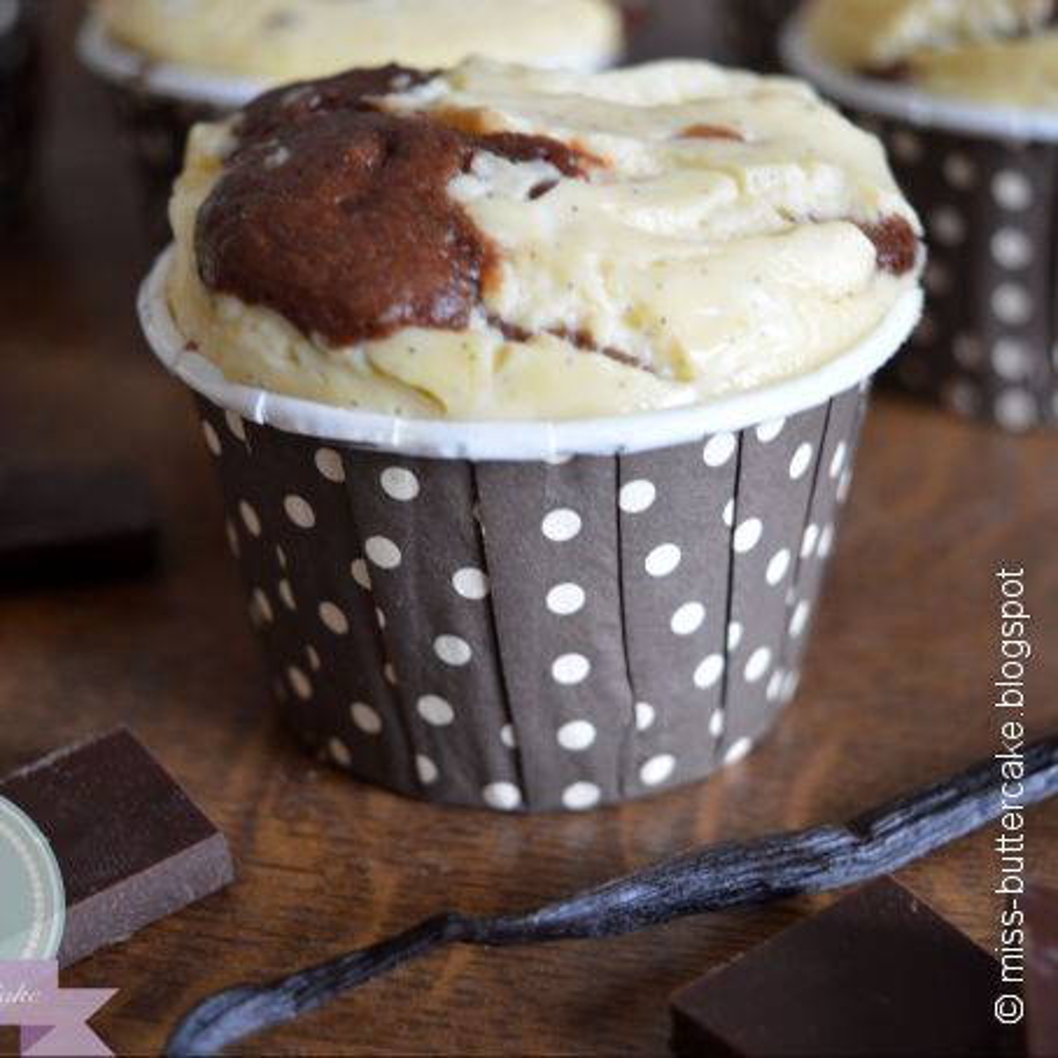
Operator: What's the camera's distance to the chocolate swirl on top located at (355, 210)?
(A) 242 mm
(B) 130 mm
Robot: (A)
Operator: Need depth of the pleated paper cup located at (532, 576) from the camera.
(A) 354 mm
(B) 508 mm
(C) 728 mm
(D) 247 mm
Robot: (D)
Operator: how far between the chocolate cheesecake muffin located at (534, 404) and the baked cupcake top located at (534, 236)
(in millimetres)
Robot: 15 mm
